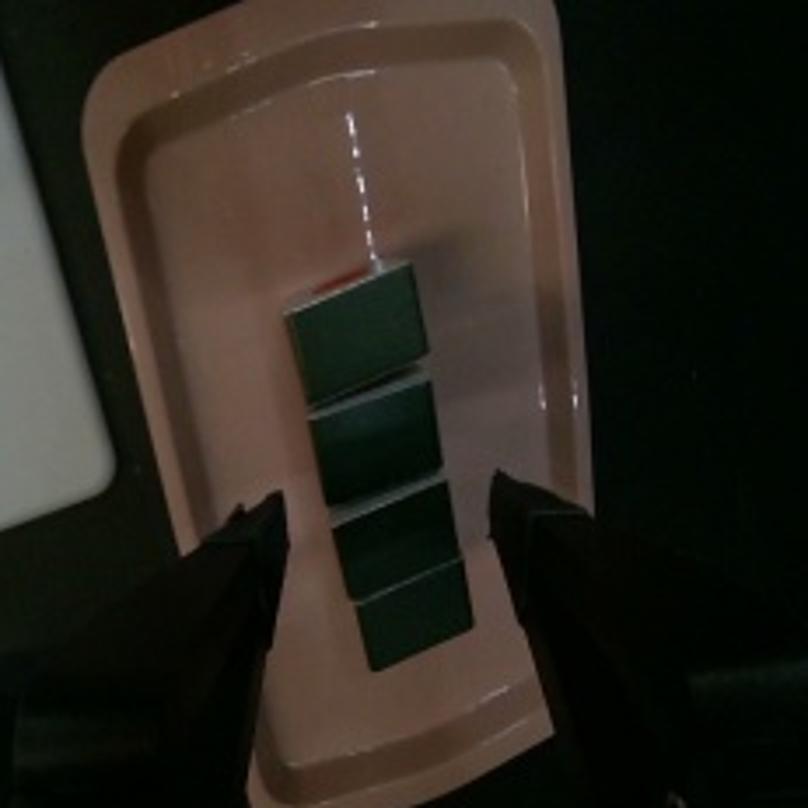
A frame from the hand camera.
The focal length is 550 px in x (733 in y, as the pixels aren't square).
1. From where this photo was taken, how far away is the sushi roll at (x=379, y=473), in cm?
15.8 centimeters
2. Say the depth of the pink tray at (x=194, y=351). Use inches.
7.1 inches
